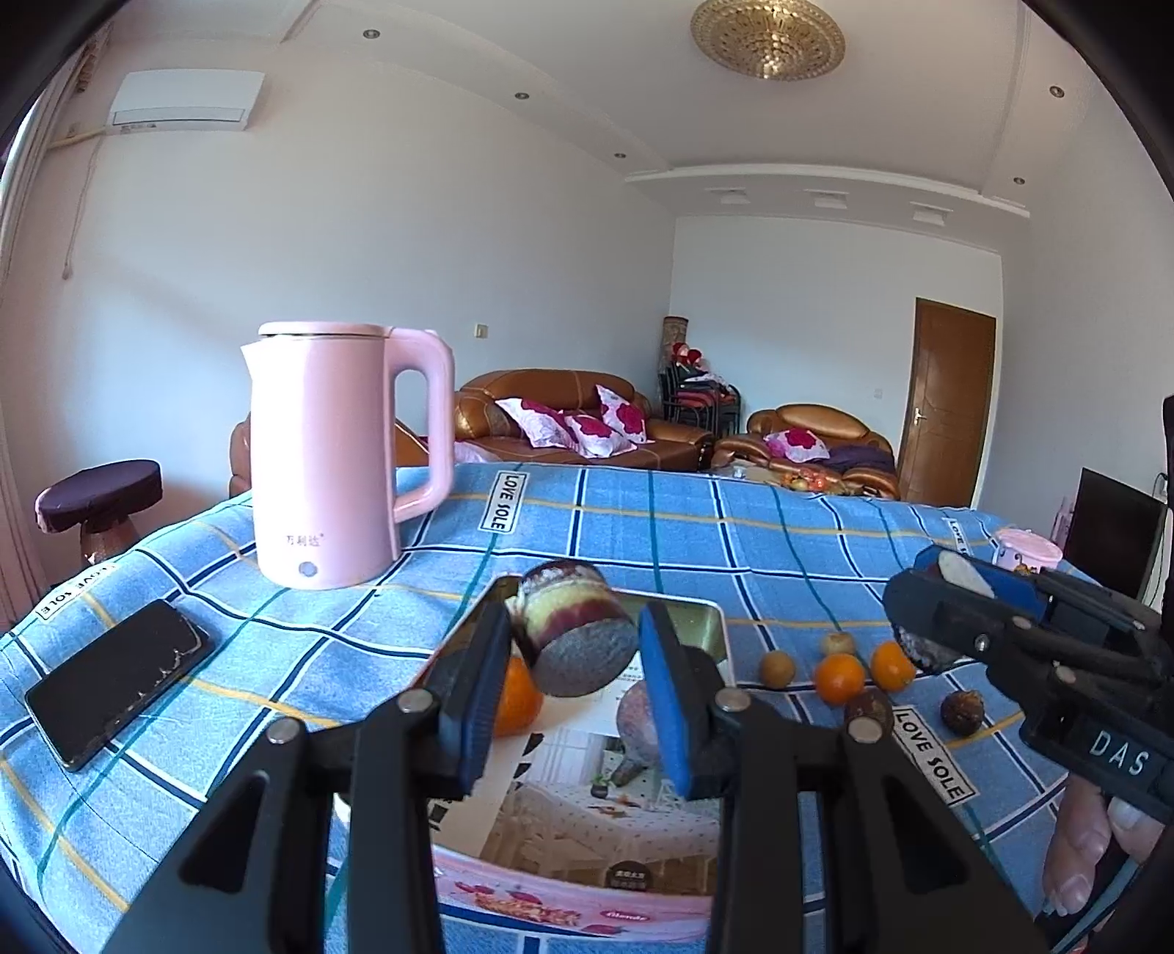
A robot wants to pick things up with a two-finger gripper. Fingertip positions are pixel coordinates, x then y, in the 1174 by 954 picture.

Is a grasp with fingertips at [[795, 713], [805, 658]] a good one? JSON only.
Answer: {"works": false, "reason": "slips"}

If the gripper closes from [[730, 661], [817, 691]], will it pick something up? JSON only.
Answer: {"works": false, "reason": "blocked"}

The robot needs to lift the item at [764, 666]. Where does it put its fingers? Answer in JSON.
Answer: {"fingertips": [[748, 669], [798, 686]]}

